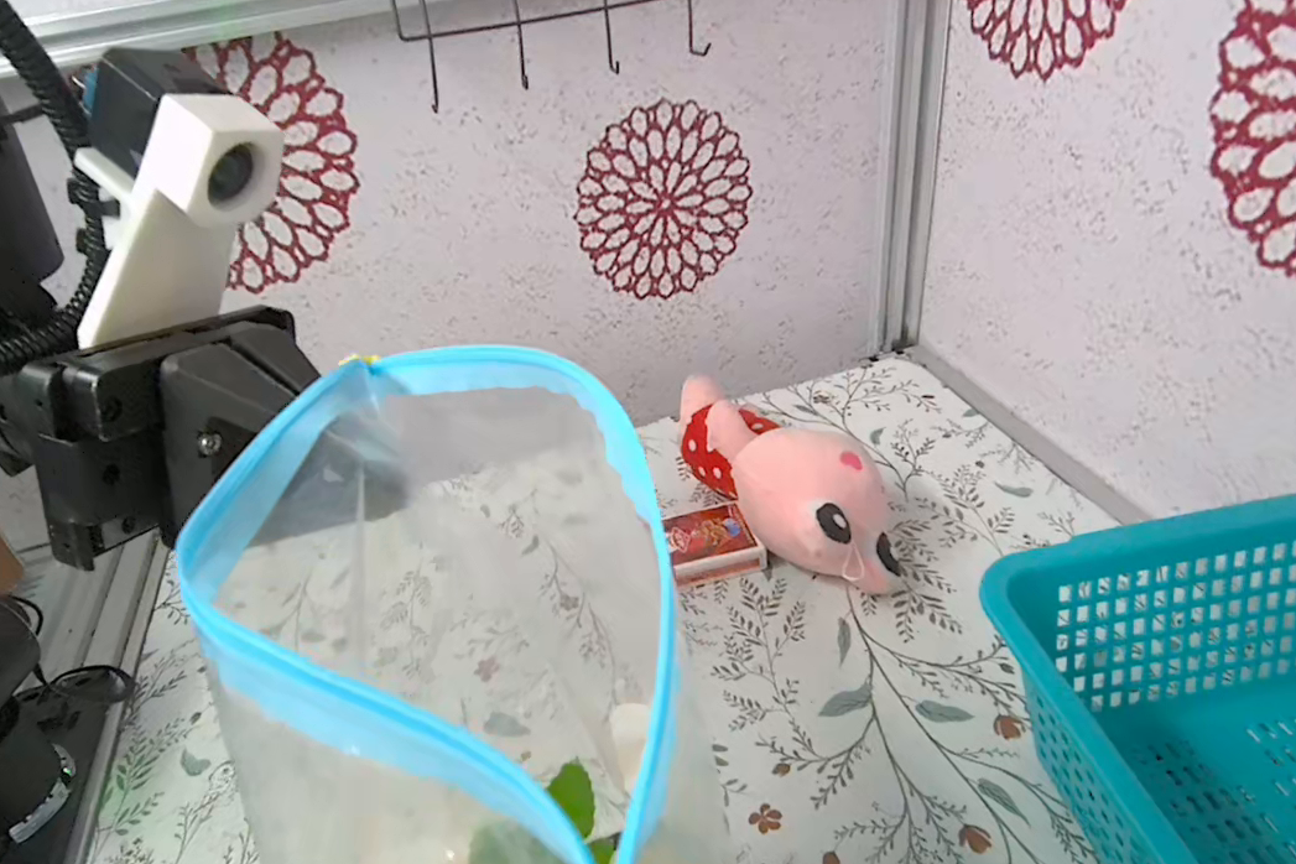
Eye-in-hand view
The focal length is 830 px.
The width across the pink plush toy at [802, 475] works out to 81 mm.
